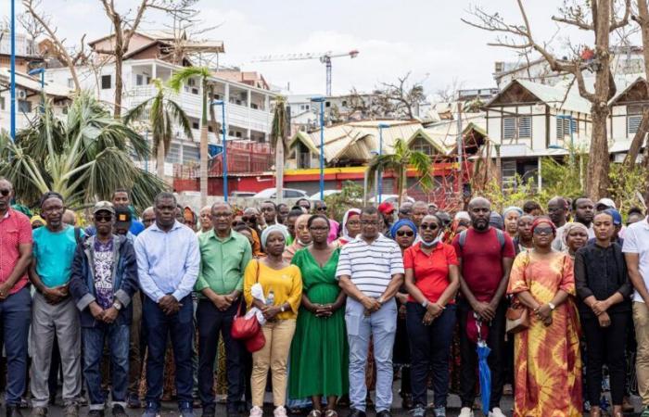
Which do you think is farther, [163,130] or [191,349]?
[163,130]

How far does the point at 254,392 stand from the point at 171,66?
4631 centimetres

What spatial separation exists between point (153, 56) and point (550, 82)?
23428mm

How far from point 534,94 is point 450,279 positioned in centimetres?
3582

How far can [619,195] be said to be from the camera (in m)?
20.1

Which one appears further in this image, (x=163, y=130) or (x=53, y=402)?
(x=163, y=130)

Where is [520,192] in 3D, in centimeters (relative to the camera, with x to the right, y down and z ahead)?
(490, -41, 2302)

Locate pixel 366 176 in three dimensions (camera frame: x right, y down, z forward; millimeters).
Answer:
(1850, -1403, 40406)

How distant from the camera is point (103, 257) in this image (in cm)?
869

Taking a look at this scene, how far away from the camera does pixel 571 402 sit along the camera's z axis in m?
8.52

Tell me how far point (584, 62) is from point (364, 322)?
10.0 meters

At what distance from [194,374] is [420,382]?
7.75 ft

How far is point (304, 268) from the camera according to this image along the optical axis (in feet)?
29.5

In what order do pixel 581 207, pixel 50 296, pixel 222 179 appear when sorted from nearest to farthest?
1. pixel 50 296
2. pixel 581 207
3. pixel 222 179

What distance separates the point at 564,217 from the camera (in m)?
10.6

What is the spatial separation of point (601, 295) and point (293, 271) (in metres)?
2.88

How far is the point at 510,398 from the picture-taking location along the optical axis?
9867mm

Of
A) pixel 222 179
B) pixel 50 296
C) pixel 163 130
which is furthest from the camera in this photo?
pixel 222 179

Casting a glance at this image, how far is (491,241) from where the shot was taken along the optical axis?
28.9 feet

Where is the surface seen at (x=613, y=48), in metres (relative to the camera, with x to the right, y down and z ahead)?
(6.07, -3.36, 19.36)

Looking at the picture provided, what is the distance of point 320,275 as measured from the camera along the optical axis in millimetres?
8930

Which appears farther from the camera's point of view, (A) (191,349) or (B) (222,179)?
(B) (222,179)

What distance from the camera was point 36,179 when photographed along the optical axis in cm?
1680
